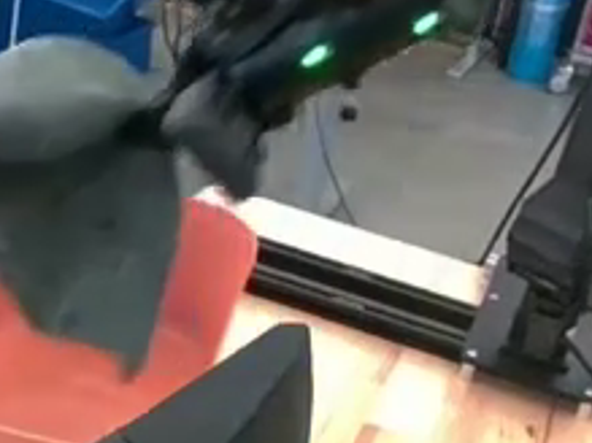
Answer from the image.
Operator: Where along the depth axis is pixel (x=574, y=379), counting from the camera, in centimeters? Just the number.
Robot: 74.3
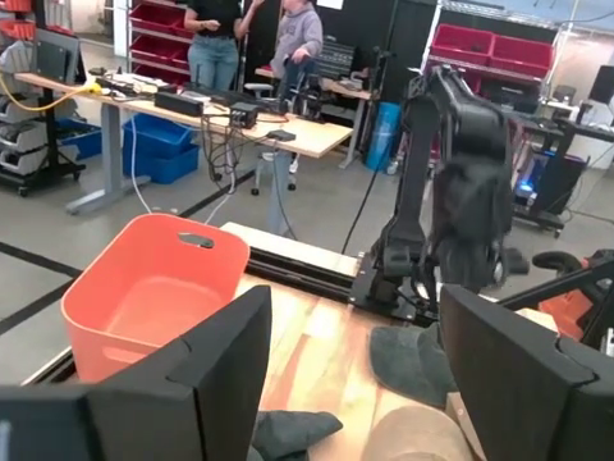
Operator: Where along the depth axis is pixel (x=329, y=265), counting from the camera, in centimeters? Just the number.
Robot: 89.6
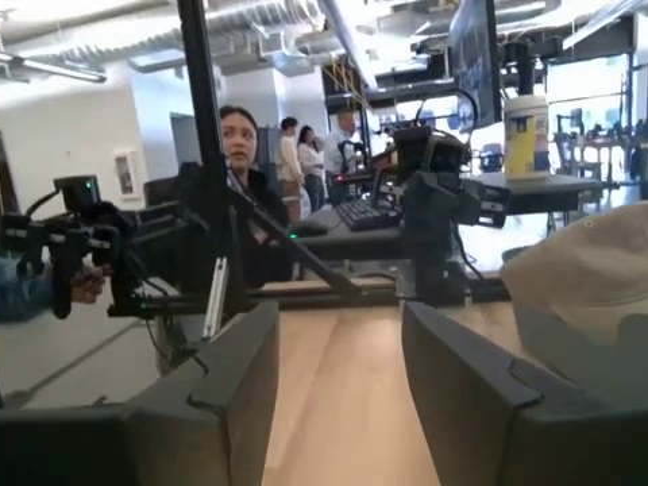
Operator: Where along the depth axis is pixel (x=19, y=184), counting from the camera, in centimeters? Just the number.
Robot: 473.2
